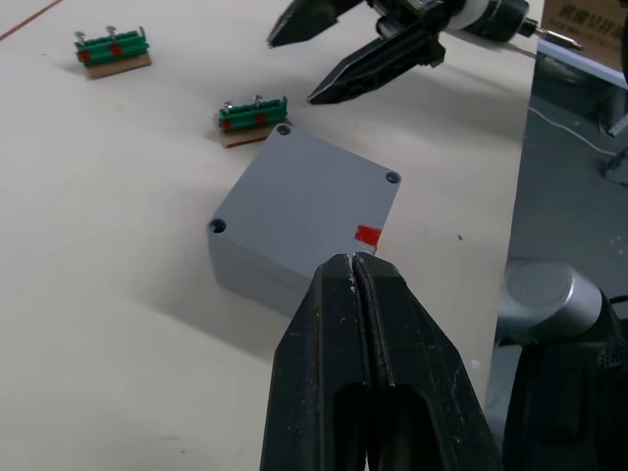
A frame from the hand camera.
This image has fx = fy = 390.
Question: Point (297, 326) — depth in cm?
Answer: about 7.2 centimetres

Question: Guess how far point (76, 73) is from the lens. (in cm)
Answer: about 27.0 centimetres

Question: What's the front-to-back distance from point (347, 187) to point (602, 369), relative to the camera in cm?
Answer: about 10.9 centimetres

Question: What depth would a depth sensor at the camera report for point (576, 290) in cm?
Answer: about 36.0 centimetres

Question: What depth does the camera see point (385, 314) at in cm?
Answer: about 6.8 centimetres

Question: the depth at point (342, 170) in cm?
Answer: about 19.5 centimetres

